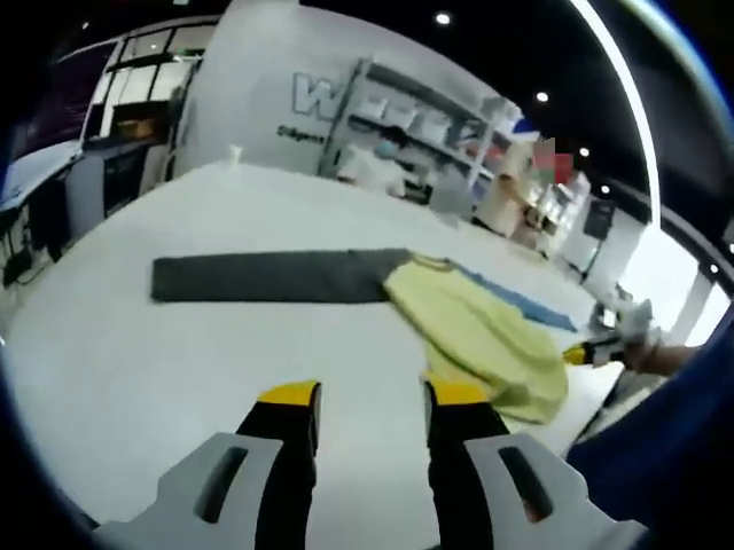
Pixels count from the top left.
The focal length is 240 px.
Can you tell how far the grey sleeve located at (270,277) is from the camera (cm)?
I'd estimate 29.9 centimetres.
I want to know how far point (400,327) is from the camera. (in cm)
It's about 30.7 centimetres away.
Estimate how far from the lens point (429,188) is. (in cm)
It's 243.2 centimetres away.
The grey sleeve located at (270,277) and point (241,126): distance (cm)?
Straight line: 262.5 centimetres.
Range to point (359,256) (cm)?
Approximately 44.1 centimetres.
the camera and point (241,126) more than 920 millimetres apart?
yes
